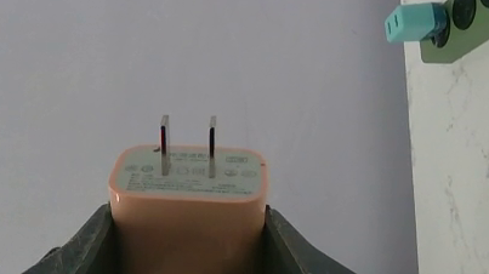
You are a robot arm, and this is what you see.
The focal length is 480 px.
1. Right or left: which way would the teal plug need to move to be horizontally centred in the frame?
Left
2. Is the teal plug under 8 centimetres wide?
Yes
